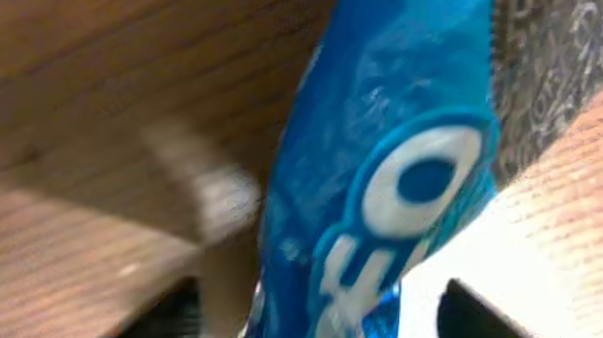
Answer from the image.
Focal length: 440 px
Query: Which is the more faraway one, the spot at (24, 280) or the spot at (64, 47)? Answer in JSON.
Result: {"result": "spot at (24, 280)"}
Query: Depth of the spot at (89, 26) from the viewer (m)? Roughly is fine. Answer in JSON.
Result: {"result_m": 0.08}
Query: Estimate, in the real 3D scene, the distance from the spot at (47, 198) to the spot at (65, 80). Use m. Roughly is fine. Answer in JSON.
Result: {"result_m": 0.03}
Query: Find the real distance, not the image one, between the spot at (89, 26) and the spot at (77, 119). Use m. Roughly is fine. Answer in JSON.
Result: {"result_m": 0.02}
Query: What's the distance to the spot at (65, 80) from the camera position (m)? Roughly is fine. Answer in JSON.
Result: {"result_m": 0.09}
